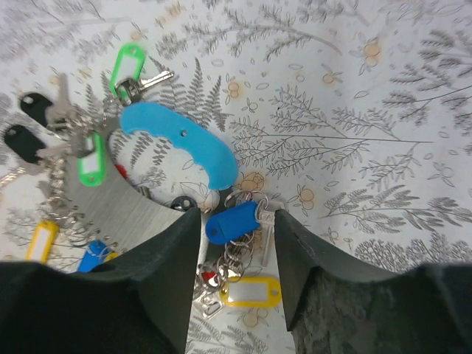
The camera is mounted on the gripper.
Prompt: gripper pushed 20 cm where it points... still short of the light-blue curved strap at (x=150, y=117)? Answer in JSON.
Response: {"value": false}

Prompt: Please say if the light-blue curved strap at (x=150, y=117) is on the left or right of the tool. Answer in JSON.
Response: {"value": "left"}

